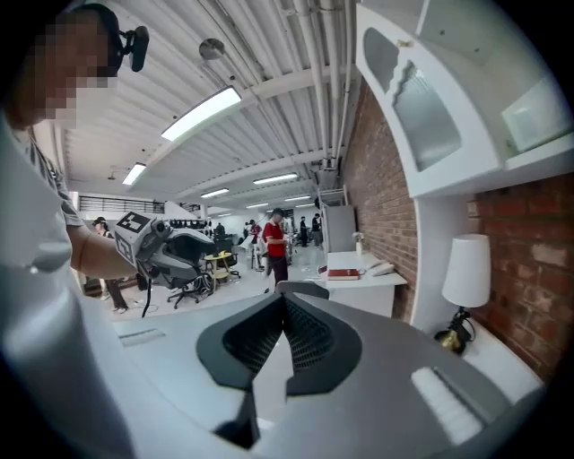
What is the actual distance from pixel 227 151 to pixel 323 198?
2439 millimetres

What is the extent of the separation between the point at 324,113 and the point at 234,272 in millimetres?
3896

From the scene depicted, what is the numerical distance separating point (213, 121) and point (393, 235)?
8.087 ft

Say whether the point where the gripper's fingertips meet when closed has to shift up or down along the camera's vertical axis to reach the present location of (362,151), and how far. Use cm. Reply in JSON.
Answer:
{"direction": "up", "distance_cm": 100.3}

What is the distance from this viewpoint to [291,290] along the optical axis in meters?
0.98

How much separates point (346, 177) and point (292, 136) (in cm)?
145.2

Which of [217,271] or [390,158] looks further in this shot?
[217,271]

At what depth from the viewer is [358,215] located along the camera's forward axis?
226.2cm

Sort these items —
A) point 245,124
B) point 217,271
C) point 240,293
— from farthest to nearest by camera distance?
point 217,271
point 240,293
point 245,124

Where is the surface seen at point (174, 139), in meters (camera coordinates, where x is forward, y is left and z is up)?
(1.378, 1.549, 1.190)

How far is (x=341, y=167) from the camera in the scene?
10.663 feet

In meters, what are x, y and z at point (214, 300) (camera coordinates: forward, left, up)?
(2.144, 1.313, -1.381)

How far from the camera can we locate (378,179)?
1208 millimetres

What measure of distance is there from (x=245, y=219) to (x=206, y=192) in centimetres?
170.3

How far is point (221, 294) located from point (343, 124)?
354.9 cm

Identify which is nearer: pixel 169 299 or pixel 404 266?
pixel 404 266

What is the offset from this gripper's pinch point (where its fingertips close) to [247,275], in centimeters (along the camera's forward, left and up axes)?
(341.4, 107.2, -132.0)

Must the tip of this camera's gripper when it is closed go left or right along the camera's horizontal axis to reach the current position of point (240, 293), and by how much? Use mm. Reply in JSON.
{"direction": "left", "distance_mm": 899}

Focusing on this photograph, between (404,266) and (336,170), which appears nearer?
(404,266)

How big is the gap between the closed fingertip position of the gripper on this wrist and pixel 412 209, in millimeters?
1076

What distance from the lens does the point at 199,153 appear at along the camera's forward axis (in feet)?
7.93

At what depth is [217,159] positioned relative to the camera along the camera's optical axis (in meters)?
2.81

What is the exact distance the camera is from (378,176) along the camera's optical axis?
3.910 ft

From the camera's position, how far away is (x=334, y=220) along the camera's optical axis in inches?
95.31

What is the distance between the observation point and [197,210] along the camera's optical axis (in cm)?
482.6

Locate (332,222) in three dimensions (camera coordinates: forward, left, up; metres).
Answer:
(2.428, -0.836, 0.048)

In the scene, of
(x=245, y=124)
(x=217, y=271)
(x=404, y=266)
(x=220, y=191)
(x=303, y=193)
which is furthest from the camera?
(x=303, y=193)
